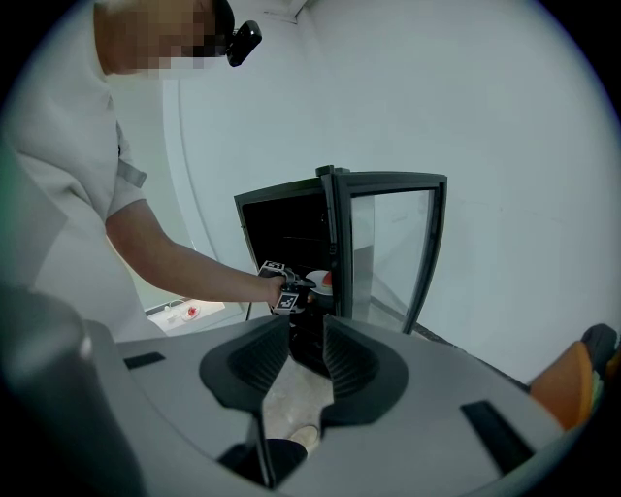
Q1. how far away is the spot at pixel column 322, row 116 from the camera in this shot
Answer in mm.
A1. 827 mm

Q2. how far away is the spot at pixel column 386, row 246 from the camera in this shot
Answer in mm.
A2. 335 mm

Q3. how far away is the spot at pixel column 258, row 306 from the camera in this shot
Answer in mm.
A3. 1072 mm

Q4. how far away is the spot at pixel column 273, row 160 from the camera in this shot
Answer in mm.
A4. 803 mm

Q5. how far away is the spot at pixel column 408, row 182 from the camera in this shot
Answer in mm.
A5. 257 mm

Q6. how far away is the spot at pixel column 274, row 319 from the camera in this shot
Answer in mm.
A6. 97 mm

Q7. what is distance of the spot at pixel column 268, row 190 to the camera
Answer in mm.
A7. 360 mm

